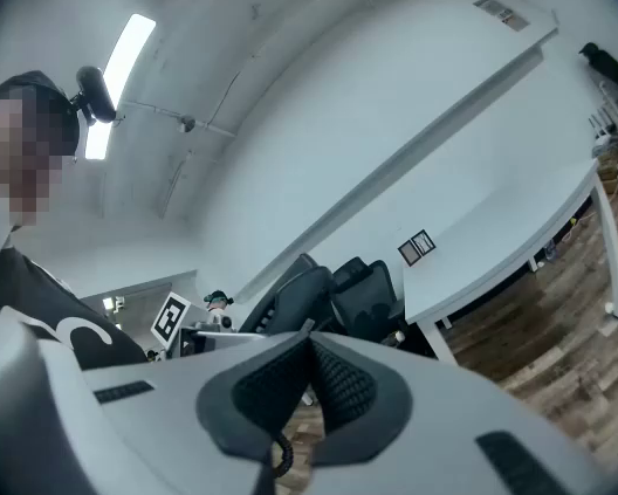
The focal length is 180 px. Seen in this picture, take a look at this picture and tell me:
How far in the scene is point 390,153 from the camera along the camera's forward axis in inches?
44.60

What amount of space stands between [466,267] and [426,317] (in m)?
0.232

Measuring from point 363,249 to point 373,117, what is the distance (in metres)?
1.083

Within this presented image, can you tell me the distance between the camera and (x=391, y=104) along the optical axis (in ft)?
3.453

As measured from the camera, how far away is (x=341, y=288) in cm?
126.3

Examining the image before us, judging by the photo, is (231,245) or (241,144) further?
(231,245)

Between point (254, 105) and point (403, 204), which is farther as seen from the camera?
point (254, 105)

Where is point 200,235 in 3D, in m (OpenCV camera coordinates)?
(-1.627, -0.176, 2.448)

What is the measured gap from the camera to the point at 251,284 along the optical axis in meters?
2.117

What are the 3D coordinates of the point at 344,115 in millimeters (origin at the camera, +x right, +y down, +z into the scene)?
(283, -1088, 1239)

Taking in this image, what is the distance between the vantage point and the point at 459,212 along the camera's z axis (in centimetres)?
106.9

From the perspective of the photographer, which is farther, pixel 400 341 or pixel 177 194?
pixel 177 194

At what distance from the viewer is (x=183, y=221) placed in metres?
2.547

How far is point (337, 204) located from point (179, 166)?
196.2cm

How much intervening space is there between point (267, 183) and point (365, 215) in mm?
1010

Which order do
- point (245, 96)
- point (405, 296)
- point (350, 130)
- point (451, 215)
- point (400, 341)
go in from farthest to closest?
point (245, 96) > point (350, 130) > point (451, 215) > point (400, 341) > point (405, 296)

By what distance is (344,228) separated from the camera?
1530 mm

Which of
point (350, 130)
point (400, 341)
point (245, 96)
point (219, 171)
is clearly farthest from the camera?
point (219, 171)

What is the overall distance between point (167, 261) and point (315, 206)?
2.091 metres

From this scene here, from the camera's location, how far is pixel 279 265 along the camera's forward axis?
6.394ft

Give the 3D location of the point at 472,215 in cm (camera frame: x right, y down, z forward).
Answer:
(106.6, -21.0, 89.3)

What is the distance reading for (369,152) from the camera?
3.949 feet

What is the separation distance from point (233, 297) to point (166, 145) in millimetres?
2090
